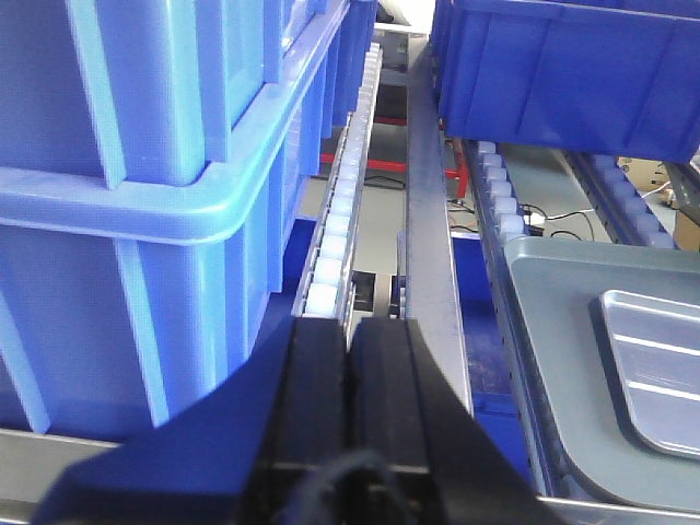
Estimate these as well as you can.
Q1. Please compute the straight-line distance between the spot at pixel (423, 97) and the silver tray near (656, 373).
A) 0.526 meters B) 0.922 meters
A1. A

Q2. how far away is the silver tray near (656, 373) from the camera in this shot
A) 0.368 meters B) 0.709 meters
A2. A

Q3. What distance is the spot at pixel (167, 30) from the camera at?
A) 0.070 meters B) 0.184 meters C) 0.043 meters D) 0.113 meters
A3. B

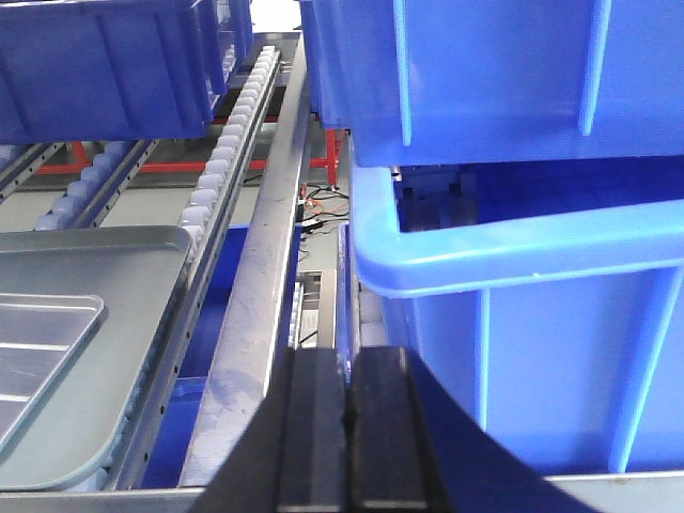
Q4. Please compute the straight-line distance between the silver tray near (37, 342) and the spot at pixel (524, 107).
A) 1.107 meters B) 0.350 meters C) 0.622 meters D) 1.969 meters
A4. B

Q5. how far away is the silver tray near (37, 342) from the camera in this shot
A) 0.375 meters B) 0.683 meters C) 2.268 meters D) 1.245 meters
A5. A

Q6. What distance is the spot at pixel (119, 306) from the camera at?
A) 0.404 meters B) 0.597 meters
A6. A

